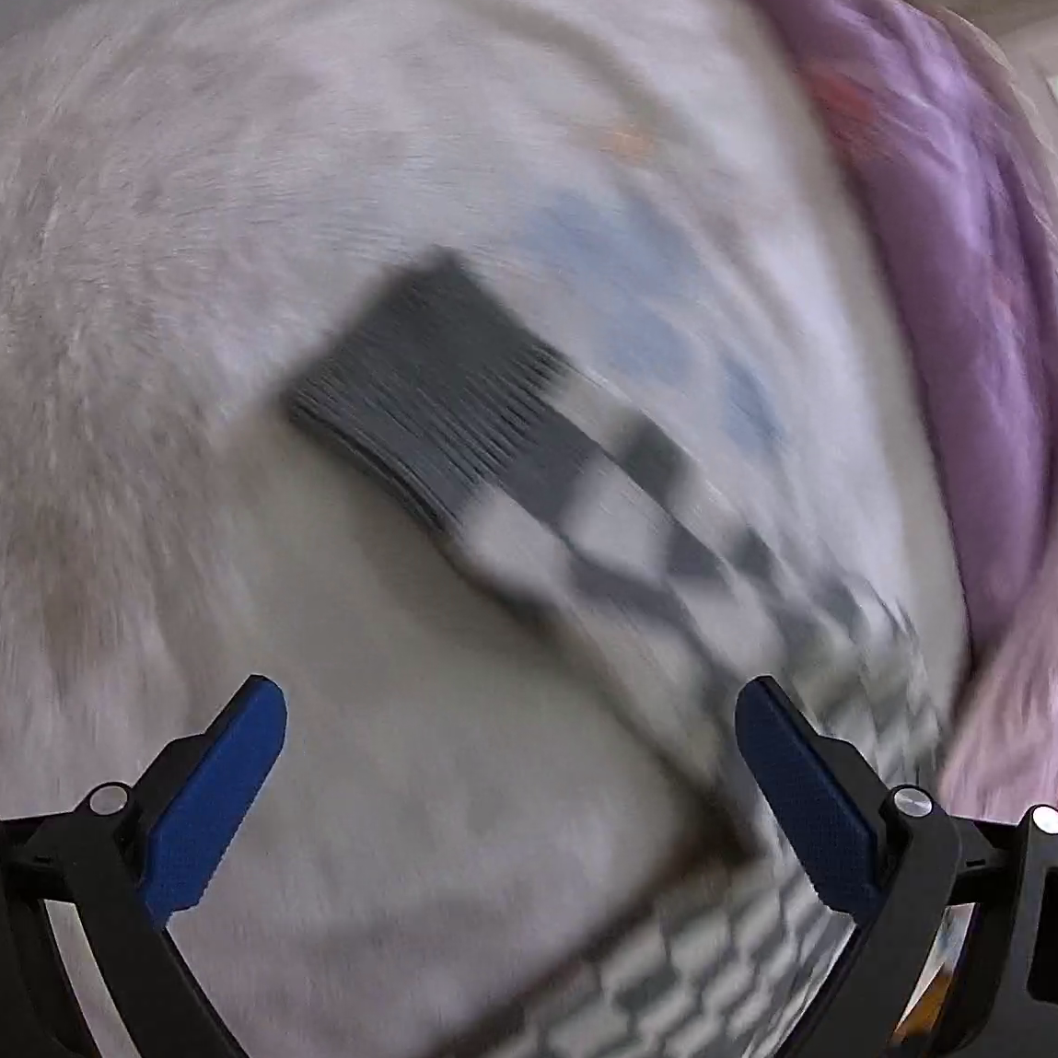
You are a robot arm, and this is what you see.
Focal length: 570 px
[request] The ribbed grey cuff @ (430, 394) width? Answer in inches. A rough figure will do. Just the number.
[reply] 3
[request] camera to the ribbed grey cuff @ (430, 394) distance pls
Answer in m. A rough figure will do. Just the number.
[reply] 0.18
